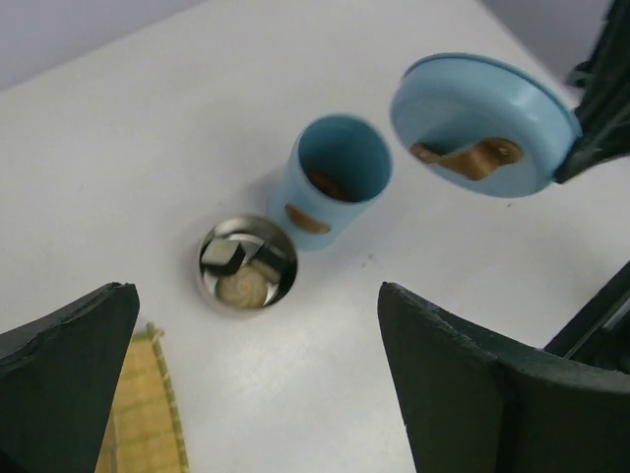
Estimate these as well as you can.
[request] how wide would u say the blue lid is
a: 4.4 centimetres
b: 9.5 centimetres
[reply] b: 9.5 centimetres
